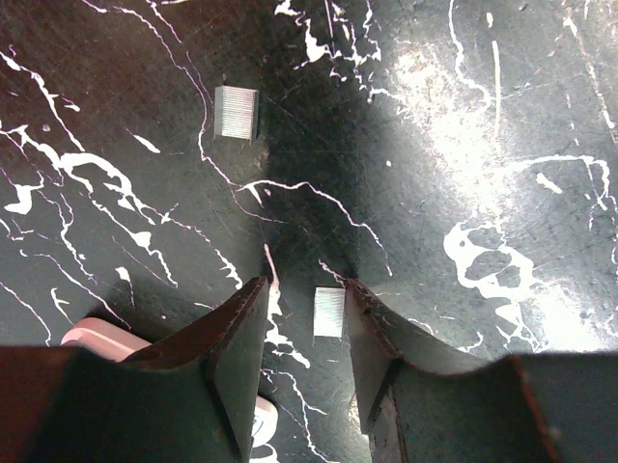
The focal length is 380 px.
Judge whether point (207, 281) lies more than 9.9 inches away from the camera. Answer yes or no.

No

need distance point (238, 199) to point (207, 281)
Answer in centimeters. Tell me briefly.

Going straight from point (238, 199) to point (207, 281) covers 4.1 centimeters.

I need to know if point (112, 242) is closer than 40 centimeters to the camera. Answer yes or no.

Yes

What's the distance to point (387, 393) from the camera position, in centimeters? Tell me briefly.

The distance between the lens and point (387, 393) is 7.2 centimeters.

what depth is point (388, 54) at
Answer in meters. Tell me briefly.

From the lens, point (388, 54) is about 0.115 meters away.

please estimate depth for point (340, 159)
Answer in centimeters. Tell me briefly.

From the viewpoint of this photo, point (340, 159) is 13.0 centimeters away.

